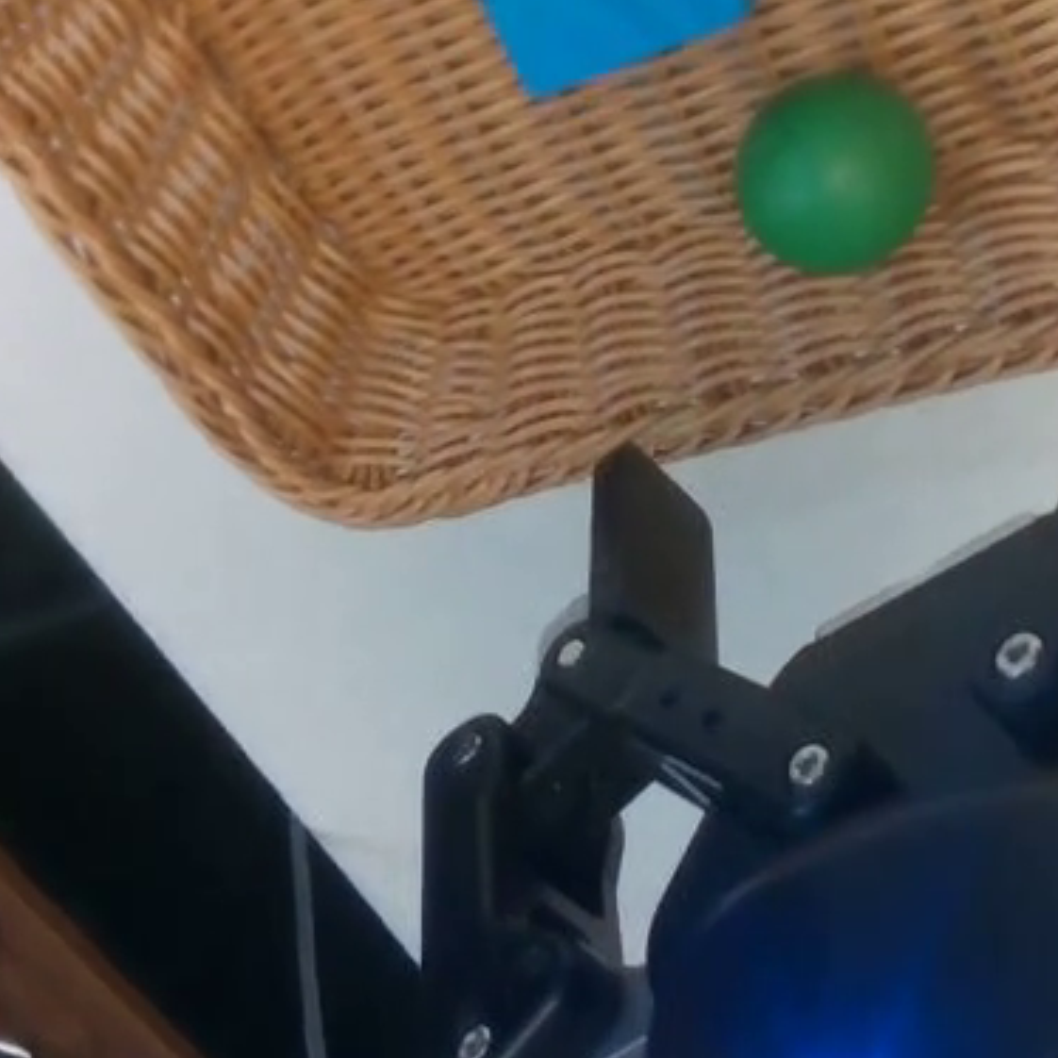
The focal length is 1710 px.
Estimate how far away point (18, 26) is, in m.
0.376
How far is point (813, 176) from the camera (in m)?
0.368
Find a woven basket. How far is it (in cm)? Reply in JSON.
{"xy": [420, 287], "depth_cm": 45.0}
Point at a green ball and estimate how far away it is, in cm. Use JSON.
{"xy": [833, 159], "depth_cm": 36.6}
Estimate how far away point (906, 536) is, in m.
0.502
